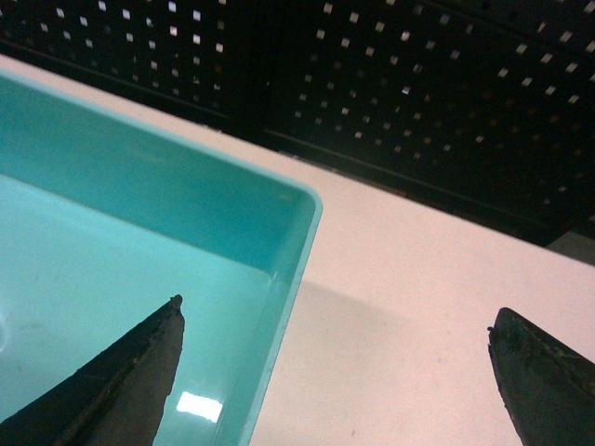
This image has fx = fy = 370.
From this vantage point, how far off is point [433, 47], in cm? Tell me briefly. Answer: Depth: 51.7 cm.
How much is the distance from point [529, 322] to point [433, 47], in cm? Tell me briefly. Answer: They're about 52.5 cm apart.
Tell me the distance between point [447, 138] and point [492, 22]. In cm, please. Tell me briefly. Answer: Estimated: 19.1 cm.
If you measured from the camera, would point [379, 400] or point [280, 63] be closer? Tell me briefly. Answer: The closer one is point [379, 400].
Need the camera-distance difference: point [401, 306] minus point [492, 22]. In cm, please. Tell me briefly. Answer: Approximately -17.8 cm.
